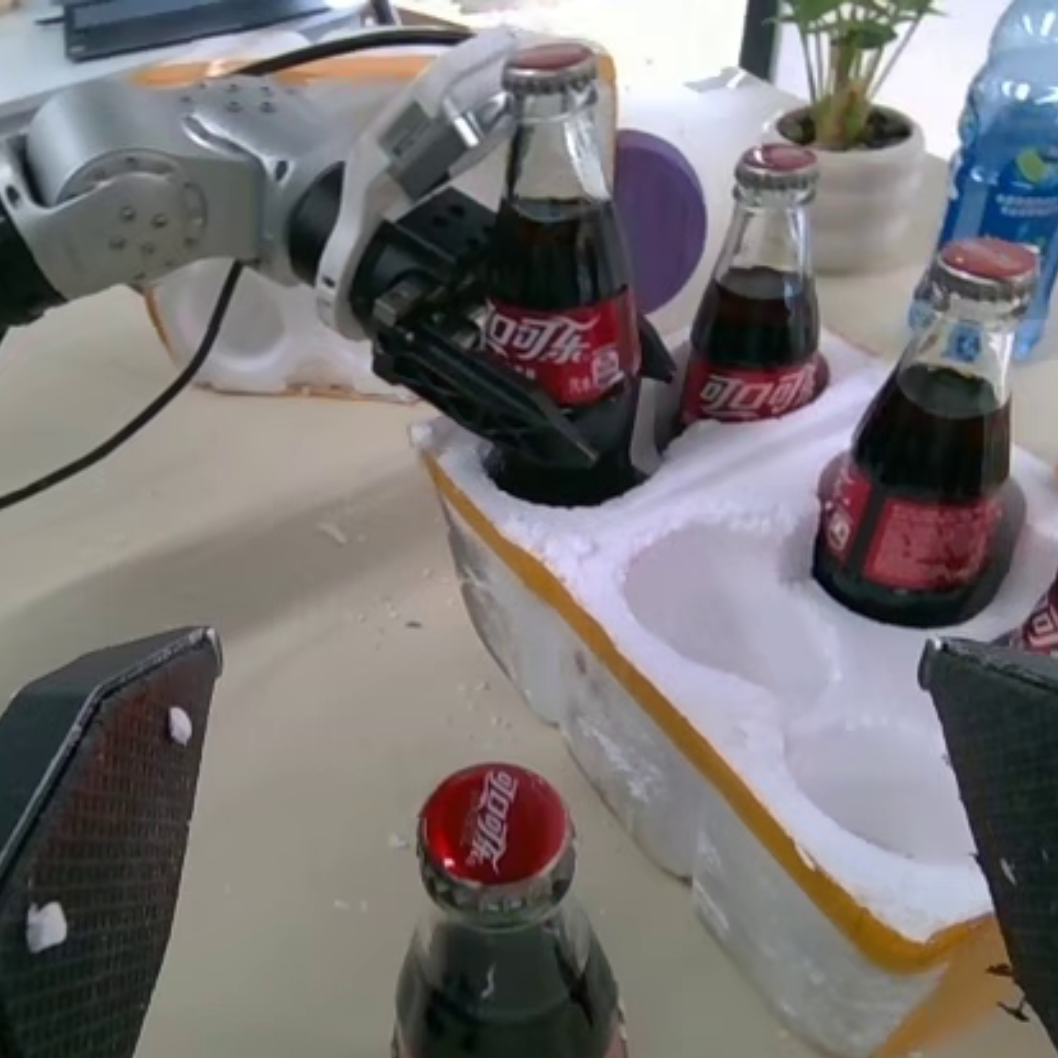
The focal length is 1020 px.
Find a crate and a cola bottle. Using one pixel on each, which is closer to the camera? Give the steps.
Crate: pixel (744, 767), depth ≈ 26.5 cm
Cola bottle: pixel (555, 259), depth ≈ 30.8 cm
Compare the depths: 26.5 < 30.8
Closer to the camera: crate
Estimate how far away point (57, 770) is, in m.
0.068
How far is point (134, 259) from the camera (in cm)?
35.2
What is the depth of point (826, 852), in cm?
24.5
